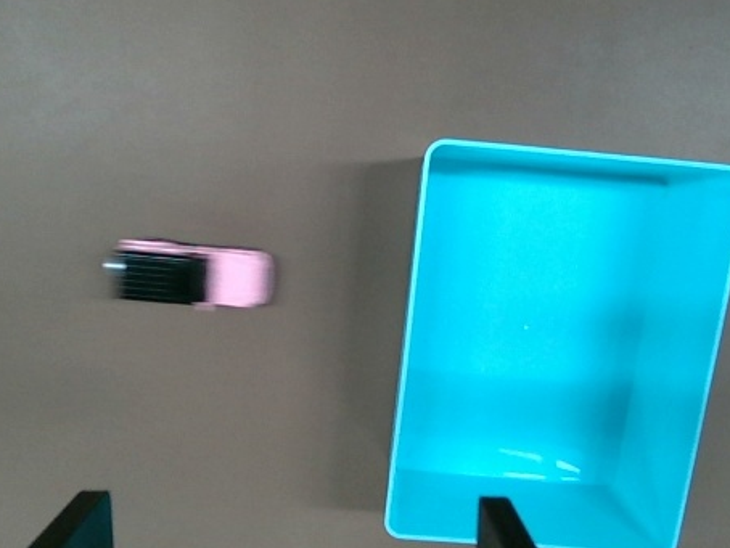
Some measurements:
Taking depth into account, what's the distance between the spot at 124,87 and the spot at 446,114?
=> Looks like 28 centimetres.
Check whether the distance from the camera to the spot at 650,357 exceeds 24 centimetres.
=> yes
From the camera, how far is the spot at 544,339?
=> 58 centimetres or so.
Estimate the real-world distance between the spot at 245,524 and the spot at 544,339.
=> 34 centimetres or so.
